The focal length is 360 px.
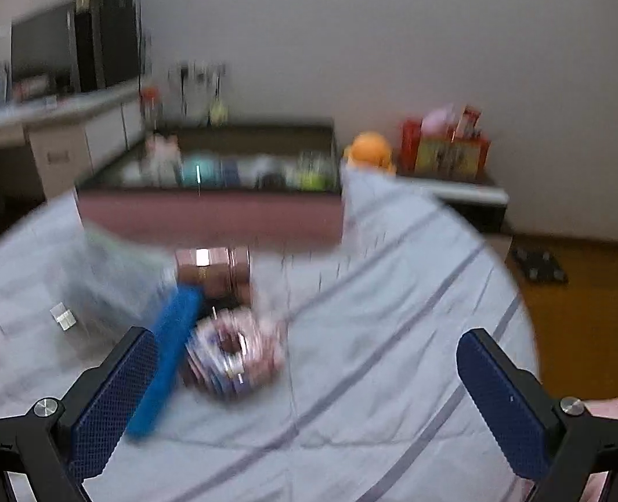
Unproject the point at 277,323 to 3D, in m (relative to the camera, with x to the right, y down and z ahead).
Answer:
(-0.023, 0.052, 0.251)

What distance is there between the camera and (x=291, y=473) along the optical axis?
15.7cm

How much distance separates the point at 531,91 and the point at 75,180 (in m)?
1.903

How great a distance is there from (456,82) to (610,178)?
107.0 cm

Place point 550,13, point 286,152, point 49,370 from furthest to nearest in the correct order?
point 550,13 → point 286,152 → point 49,370

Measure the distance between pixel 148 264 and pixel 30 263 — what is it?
179 millimetres

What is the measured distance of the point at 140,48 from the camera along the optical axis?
50.53 inches

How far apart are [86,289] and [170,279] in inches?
2.41

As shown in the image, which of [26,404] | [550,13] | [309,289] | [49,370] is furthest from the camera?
[550,13]

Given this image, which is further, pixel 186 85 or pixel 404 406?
pixel 186 85

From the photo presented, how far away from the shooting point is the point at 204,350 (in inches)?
8.01

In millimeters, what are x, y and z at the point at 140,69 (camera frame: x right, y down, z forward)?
(-737, -784, 1292)

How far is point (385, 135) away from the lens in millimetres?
1446

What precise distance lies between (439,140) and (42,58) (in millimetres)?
1815

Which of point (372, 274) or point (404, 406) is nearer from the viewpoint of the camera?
point (404, 406)

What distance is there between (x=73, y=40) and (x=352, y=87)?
1.145 meters

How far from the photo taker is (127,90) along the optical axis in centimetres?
118.2

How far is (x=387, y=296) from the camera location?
0.274 meters

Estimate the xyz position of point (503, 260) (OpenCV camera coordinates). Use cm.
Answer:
(76.9, 4.8, 127.1)

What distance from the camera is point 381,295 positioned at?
0.900 feet

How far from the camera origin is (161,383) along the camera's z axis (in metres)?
0.185

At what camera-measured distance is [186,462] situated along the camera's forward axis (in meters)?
0.158

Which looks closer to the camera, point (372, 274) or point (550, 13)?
point (372, 274)
